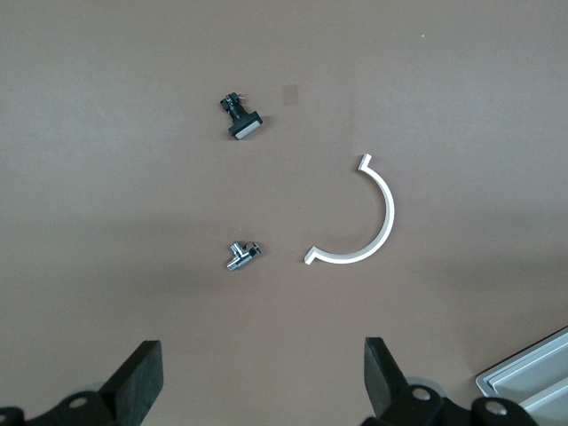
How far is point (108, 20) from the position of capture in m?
0.513

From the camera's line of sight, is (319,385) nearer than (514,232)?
No

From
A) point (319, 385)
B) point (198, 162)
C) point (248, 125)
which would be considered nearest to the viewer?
point (248, 125)

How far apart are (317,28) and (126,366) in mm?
522

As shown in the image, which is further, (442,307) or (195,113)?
(442,307)

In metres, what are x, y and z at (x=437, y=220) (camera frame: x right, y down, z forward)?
(0.242, 0.006, 0.552)

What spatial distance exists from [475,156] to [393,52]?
8.07 inches

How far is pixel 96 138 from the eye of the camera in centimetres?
53.9

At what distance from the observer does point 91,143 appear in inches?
21.26

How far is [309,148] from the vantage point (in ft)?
1.764

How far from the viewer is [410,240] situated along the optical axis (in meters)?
0.558

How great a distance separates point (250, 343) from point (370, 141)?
0.388 meters

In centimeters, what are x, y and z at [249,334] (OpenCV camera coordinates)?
(-6.3, 20.0, 58.5)

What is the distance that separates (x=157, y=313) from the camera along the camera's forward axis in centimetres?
58.1

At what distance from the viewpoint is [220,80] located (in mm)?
524

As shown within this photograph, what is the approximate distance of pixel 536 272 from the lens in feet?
1.848

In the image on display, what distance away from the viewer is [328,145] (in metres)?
0.537

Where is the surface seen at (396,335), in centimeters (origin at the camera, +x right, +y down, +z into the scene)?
(18.6, 20.1, 58.2)

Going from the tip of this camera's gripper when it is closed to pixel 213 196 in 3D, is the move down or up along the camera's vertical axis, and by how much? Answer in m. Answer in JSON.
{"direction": "up", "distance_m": 0.095}

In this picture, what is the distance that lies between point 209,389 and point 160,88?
1.674ft

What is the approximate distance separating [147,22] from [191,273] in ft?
1.293

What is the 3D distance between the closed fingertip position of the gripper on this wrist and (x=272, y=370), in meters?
0.477

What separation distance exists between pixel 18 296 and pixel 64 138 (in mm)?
284

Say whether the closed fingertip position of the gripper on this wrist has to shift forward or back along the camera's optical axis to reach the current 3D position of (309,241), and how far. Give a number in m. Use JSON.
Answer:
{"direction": "forward", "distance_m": 0.395}

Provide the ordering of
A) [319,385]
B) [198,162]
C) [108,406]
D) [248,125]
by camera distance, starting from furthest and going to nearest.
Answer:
[319,385], [198,162], [248,125], [108,406]

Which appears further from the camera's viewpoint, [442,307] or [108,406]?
[442,307]

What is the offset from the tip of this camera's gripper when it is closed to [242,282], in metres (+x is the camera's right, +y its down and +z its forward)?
(-0.063, 0.047, 0.407)
